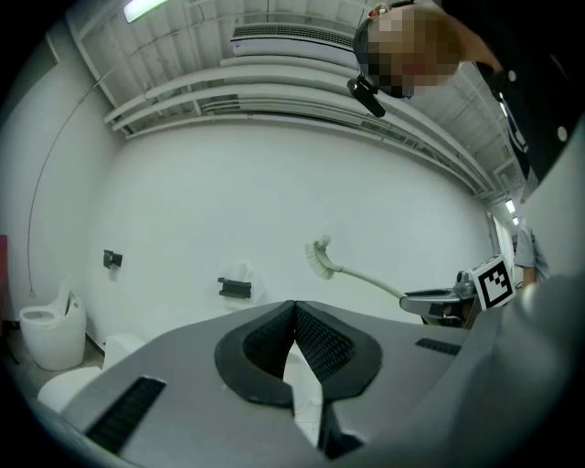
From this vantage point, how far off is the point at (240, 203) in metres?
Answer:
0.879 m
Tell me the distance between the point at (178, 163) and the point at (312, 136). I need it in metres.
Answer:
1.246 m
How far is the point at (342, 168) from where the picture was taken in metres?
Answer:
1.061 m
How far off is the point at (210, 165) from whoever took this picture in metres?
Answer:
0.949 m
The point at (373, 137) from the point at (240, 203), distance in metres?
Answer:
1.463 m
